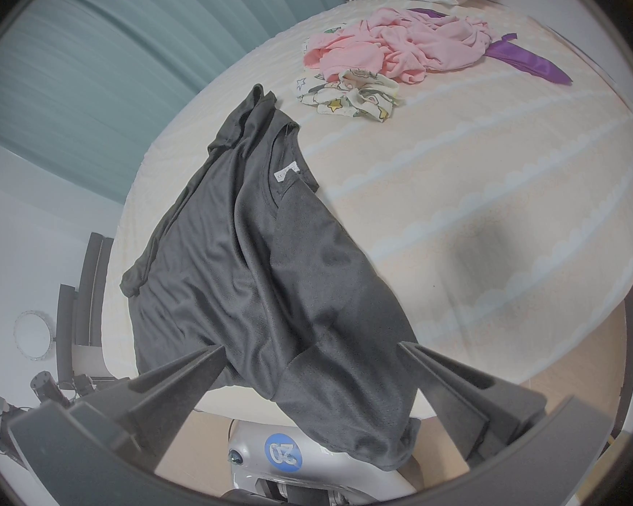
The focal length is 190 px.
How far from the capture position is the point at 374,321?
0.133m

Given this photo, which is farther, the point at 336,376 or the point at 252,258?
the point at 252,258

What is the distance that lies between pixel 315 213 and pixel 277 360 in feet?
0.444

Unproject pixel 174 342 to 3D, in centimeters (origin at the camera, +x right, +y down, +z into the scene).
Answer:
(-22.1, 14.1, 23.0)

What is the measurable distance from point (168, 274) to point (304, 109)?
369 millimetres

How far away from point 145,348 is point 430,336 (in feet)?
1.566

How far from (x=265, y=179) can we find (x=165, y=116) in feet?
5.661

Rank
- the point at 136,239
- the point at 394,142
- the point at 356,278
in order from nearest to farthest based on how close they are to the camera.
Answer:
the point at 356,278 < the point at 394,142 < the point at 136,239

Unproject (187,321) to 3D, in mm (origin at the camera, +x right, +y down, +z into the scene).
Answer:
(-184, 99, 225)

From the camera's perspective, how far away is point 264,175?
23.8cm

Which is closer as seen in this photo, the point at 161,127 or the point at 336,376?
the point at 336,376

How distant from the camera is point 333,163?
0.667 ft

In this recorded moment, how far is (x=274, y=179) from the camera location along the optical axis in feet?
0.754

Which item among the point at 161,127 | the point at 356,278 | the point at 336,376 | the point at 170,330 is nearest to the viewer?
the point at 336,376

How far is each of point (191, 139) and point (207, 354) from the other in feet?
2.142

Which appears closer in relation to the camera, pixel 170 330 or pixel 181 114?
pixel 170 330

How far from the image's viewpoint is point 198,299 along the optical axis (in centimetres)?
22.7

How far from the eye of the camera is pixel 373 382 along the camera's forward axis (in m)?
0.117

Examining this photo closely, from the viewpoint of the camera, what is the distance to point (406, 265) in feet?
0.478

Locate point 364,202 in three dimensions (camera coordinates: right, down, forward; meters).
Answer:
(0.047, -0.049, 0.176)

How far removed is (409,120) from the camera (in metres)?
0.179

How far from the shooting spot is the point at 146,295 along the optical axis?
0.308 meters

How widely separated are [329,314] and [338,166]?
0.156 m
